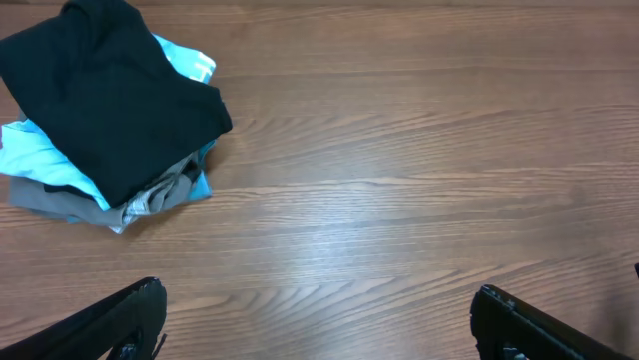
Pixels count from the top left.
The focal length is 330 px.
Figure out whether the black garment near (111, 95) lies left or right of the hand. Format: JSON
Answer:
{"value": "left"}
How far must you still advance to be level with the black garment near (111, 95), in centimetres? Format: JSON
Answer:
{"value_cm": 32.0}
